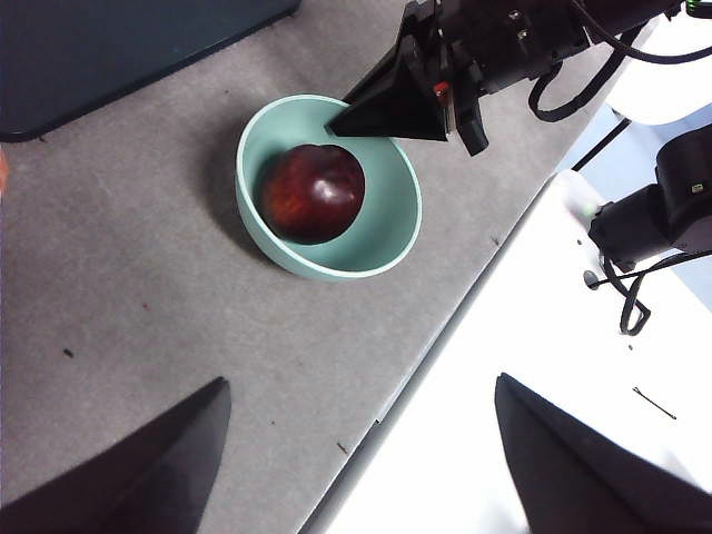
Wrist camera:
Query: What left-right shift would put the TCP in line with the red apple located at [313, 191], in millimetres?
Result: 30 left
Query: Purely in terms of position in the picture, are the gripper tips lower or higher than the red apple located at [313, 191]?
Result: lower
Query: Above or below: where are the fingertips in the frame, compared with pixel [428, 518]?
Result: above
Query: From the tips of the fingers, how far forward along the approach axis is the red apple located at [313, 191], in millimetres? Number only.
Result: 182
